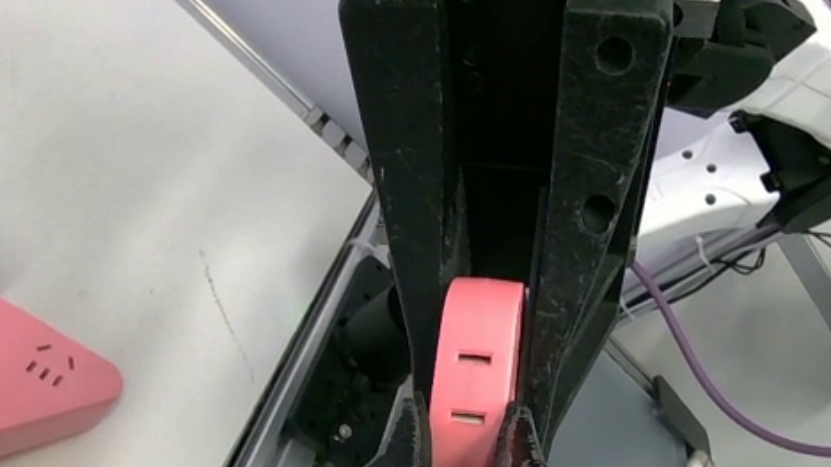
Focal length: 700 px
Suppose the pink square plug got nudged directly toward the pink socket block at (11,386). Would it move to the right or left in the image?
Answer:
left
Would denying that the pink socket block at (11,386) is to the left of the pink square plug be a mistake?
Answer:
yes
